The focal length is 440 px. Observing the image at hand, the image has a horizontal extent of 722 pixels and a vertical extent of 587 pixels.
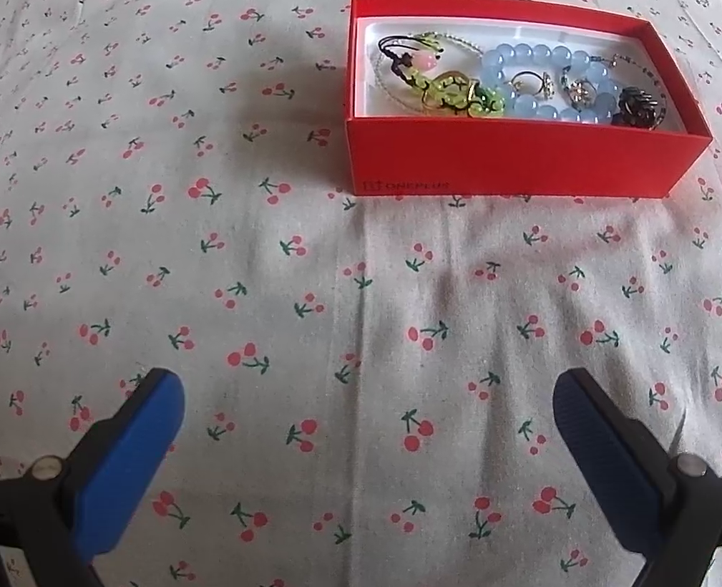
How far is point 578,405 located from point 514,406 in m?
0.080

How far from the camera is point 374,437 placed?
0.168m

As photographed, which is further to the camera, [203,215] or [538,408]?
[203,215]

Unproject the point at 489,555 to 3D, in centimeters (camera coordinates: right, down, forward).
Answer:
(4.9, 10.3, 14.4)

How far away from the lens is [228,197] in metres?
0.204

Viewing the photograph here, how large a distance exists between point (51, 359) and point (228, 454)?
0.355 feet

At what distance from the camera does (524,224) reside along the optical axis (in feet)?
0.657

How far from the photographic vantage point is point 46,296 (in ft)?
0.637

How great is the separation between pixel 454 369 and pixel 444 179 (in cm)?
8.6

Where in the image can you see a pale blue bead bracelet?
[535, 59]

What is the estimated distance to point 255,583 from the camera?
14.4 cm

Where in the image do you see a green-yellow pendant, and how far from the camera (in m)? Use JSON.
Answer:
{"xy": [459, 96], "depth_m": 0.159}

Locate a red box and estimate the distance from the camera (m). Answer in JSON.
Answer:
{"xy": [514, 156], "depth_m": 0.178}

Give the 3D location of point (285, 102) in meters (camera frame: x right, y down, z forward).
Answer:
(-0.043, -0.106, 0.227)

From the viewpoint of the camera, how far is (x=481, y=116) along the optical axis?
162mm

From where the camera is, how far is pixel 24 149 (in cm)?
23.6

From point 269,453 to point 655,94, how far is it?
0.259 metres

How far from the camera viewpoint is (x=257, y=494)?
0.524ft

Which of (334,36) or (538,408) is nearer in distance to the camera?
(538,408)

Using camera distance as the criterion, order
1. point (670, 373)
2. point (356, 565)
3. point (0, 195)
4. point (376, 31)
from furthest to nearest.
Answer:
1. point (0, 195)
2. point (376, 31)
3. point (670, 373)
4. point (356, 565)

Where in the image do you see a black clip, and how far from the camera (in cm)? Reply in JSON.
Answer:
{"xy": [637, 107], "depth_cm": 16.8}
